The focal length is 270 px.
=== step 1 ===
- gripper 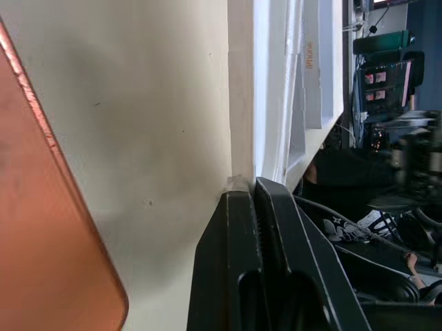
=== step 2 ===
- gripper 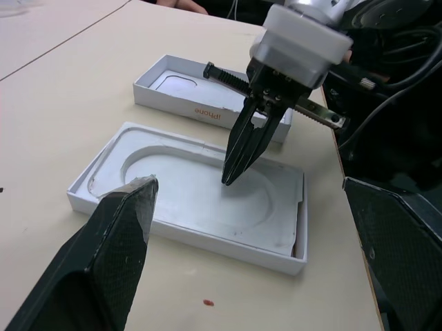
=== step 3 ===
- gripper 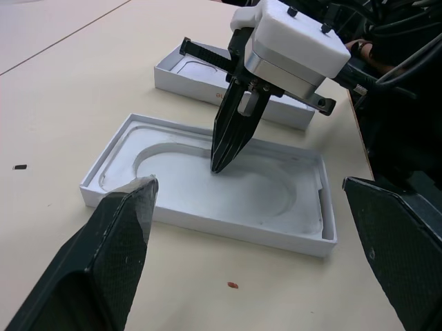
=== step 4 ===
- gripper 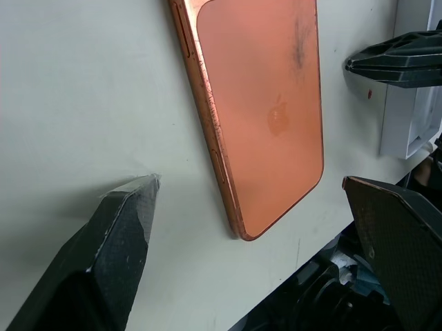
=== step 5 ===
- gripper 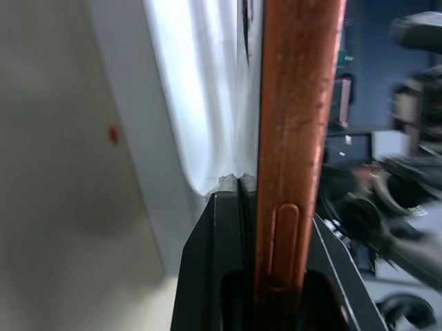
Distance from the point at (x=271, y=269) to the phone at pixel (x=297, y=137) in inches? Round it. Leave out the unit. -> 1
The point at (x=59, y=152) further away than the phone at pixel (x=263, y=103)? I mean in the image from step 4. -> no
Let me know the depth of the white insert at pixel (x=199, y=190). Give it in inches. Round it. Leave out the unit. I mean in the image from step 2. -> 9
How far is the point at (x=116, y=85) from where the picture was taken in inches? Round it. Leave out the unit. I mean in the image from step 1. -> 5
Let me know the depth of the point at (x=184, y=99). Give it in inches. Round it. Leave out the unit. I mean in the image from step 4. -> 4
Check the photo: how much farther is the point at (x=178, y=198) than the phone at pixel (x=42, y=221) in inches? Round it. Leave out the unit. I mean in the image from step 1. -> 3
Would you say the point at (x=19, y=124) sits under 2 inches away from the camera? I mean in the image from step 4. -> no
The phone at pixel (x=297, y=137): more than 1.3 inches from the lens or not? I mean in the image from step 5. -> yes
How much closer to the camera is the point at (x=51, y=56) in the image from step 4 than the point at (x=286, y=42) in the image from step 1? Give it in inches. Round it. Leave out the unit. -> 1
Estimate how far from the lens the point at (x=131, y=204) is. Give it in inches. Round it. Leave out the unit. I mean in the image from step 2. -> 3
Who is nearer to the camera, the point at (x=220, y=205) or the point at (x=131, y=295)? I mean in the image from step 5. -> point at (x=220, y=205)
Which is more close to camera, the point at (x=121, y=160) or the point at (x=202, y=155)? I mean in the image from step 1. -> point at (x=121, y=160)
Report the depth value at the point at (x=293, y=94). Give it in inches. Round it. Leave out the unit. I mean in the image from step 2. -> 8
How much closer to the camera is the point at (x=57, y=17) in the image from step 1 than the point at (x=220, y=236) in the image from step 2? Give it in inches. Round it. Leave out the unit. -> 4
